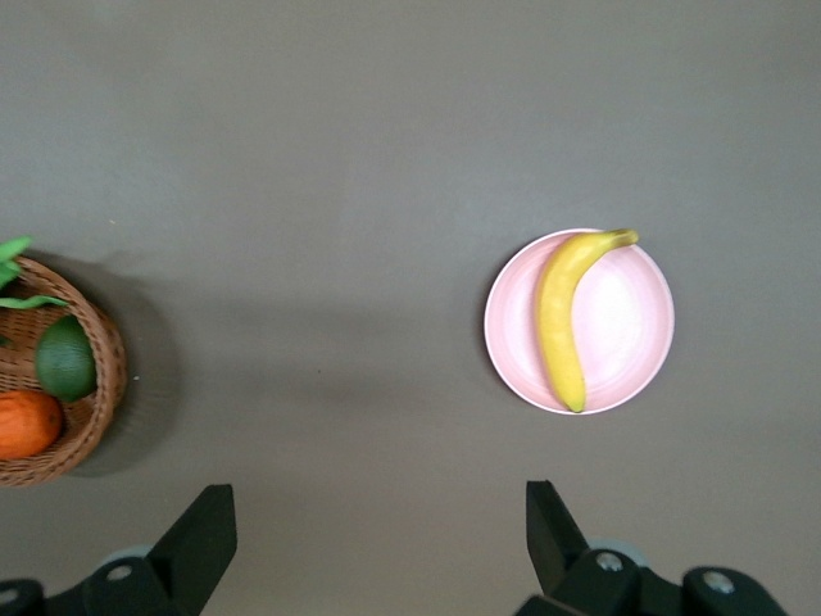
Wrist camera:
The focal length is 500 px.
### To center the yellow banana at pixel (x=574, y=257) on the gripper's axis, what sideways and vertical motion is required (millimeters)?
right: 174, up: 73

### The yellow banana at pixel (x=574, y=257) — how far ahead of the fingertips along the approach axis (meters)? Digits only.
0.34

